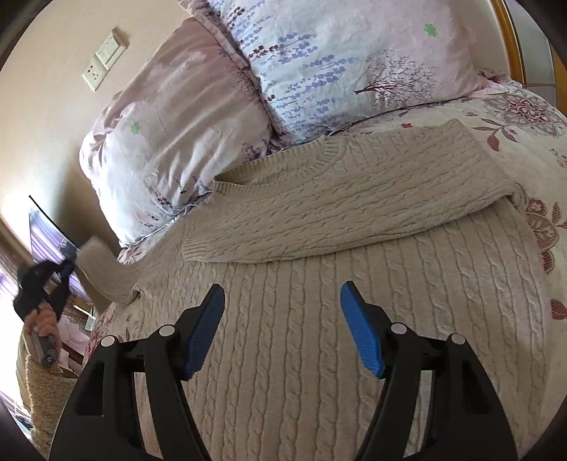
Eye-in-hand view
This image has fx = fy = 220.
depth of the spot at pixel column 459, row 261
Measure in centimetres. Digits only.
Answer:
11.6
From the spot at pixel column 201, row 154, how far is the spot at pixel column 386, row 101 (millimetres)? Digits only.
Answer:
313
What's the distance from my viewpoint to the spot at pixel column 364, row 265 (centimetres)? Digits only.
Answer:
16.1
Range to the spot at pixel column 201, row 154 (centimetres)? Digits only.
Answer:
33.3
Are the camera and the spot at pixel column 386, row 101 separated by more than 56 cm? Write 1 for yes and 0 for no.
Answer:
0
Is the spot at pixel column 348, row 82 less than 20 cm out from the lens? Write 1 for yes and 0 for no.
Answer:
0
